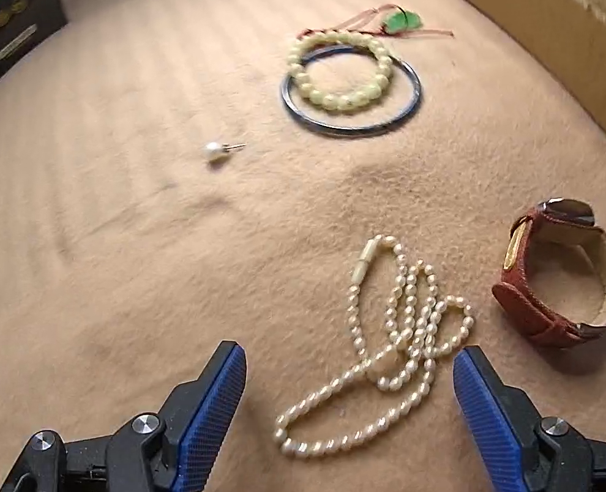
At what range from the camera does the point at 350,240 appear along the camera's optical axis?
0.482ft

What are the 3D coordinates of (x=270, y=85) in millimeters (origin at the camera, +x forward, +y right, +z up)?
(188, -19, 85)

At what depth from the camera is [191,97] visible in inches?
7.52

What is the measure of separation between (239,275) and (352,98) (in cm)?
10.1

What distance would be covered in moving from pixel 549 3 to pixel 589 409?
204mm

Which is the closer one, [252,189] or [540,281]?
[540,281]

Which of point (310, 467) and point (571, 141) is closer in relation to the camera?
point (310, 467)

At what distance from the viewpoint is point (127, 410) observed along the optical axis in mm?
127

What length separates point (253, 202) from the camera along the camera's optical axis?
6.24 inches

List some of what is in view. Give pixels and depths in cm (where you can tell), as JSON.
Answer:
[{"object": "single pearl stud earring", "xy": [216, 152], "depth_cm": 16.9}, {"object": "cardboard box", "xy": [578, 14], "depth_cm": 12.7}, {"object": "soft tan felt-like blanket", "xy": [100, 265], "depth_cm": 15.4}, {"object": "brown leather watch", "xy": [559, 274], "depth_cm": 13.2}, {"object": "thin dark bangle", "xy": [352, 131]}]

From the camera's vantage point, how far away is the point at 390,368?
0.126 meters

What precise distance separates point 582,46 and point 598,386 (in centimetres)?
17.1

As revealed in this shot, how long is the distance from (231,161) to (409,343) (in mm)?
110

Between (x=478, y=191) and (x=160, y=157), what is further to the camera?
(x=160, y=157)

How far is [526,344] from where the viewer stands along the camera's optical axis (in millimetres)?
122

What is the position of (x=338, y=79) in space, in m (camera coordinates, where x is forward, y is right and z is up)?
(0.185, 0.017, 0.088)

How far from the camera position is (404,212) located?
15.0cm

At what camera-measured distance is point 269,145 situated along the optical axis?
0.170 meters
